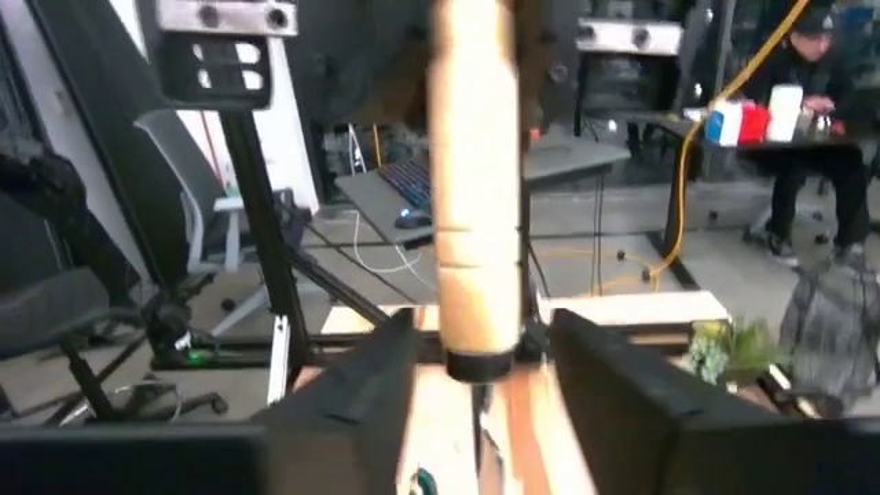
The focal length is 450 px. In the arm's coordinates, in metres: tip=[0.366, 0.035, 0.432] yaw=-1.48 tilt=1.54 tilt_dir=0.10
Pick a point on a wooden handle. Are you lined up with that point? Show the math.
Wooden handle: at (475, 88)
Where the gripper would land if lowered vertically: (491, 324)
Error right in the picture ≈ -0.001 m
Error up in the picture ≈ -0.007 m, ignoring height (the point only appears above the landing spot because of the viewpoint)
Picture right, in the arm's axes = (cos(yaw), sin(yaw)) = (cos(-1.48), sin(-1.48)) = (0.091, -0.996)
Picture up, in the arm's axes = (-sin(yaw), cos(yaw)) = (0.996, 0.091)
Move = error right × picture right + error up × picture up = -0.001 × (0.091, -0.996) + (-0.007) × (0.996, 0.091) = (-0.007, 0.000) m
Goal = tip + move = (0.366, 0.035) + (-0.007, 0.000) = (0.359, 0.035) m
Distance to move = √((-0.007)² + 0.000²) = 0.007 m
Lined up (within 0.02 m)? 0.007 < 0.02, so yes
